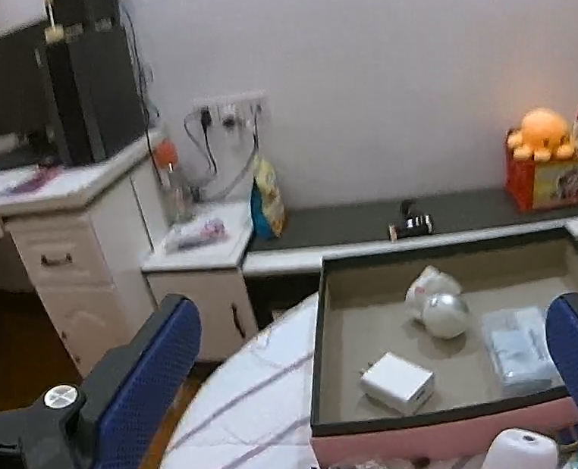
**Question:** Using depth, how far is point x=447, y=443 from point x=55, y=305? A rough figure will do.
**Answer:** 1.22 metres.

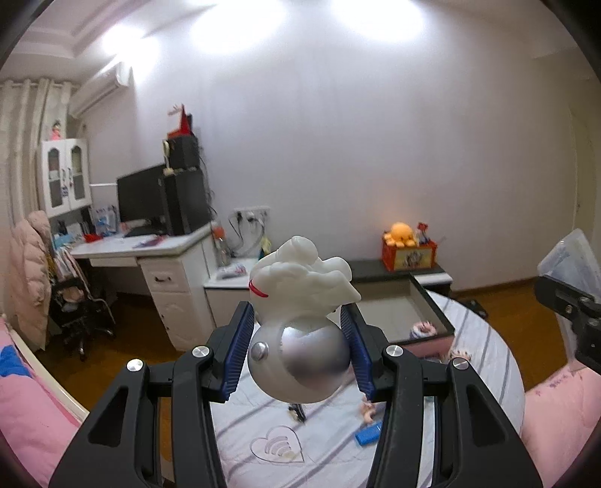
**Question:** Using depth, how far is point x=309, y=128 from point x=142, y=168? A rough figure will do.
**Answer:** 1.32 metres.

